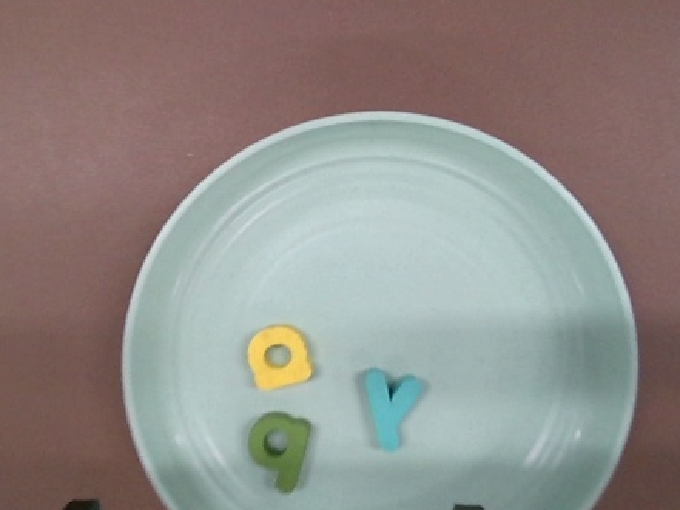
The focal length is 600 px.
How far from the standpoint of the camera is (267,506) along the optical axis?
24.9 centimetres

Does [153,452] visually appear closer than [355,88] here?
Yes

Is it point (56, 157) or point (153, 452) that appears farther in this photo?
point (56, 157)

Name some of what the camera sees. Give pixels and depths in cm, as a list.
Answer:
- green plate (503, 238): 24.2 cm

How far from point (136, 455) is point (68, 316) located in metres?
0.069

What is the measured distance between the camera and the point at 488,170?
0.231 metres

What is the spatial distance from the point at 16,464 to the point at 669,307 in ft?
0.964

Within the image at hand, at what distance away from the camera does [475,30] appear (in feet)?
0.817

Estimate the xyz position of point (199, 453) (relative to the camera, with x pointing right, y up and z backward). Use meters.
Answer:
(-0.059, -0.084, -0.244)

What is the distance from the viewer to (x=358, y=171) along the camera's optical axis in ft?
0.797

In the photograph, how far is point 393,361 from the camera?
250 mm

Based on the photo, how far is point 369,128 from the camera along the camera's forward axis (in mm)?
229

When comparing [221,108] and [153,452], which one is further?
[221,108]

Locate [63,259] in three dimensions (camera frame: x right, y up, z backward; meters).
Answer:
(-0.120, -0.002, -0.256)

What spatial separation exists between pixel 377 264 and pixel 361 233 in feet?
0.047

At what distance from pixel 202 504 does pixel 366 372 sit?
0.287 feet

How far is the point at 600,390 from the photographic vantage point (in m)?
0.233

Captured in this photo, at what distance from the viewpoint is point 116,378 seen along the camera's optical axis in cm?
25.7
